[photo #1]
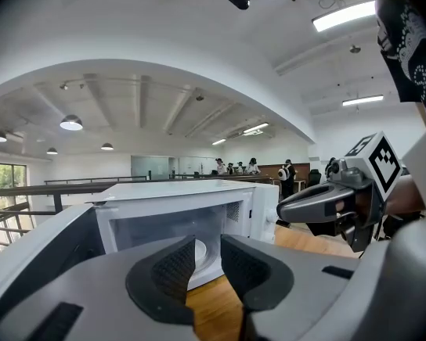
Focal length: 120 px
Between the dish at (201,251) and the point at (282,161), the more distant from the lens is the point at (282,161).
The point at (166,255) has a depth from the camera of 0.07 m.
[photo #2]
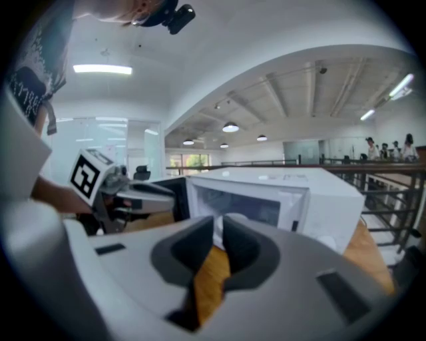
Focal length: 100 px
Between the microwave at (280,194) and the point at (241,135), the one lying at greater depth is the point at (241,135).
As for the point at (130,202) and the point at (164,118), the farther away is the point at (164,118).
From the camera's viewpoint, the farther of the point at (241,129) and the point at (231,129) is the point at (241,129).
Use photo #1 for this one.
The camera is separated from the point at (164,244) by 0.08 m.
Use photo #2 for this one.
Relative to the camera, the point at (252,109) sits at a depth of 3.85 m.
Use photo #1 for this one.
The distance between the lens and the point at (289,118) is 2.25 m.
